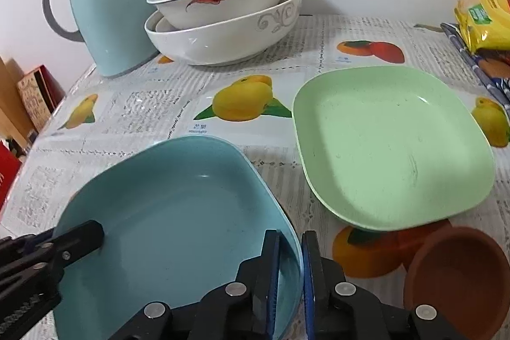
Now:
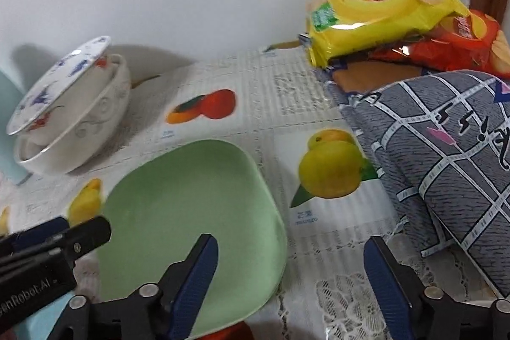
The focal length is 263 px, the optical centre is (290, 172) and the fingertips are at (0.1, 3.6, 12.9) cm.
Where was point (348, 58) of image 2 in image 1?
[487, 53]
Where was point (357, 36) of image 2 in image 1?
[502, 38]
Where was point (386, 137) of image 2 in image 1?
out of view
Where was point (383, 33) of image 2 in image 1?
out of view
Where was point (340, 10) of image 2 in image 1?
[491, 14]
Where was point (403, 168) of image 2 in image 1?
out of view
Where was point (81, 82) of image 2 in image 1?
out of view
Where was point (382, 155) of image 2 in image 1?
out of view
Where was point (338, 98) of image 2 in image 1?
[485, 79]
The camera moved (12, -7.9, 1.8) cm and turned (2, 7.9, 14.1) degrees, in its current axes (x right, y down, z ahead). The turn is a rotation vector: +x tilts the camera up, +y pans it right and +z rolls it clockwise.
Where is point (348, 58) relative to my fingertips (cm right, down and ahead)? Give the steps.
Match in image 1: (487, 53)
Lens distortion: too large to triangulate
Depth ≈ 27.3 cm
Right of the camera ≈ 6.5 cm
Down from the camera ≈ -12.8 cm
From the fingertips = (right, down, depth) − fingertips = (6.5, -12.8, 27.3) − (0.1, 3.6, 12.9) = (6.4, -16.4, 14.4) cm
If I closed now, would that point be between the fingertips? no
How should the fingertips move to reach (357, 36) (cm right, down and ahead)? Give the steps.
Match in image 1: (502, 38)
Lens distortion: too large to triangulate
Depth ≈ 23.5 cm
Right of the camera ≈ 6.8 cm
Down from the camera ≈ -13.7 cm
From the fingertips = (right, down, depth) − fingertips = (6.8, -13.7, 23.5) − (0.1, 3.6, 12.9) = (6.7, -17.3, 10.6) cm
If I closed now, would that point be between the fingertips? no
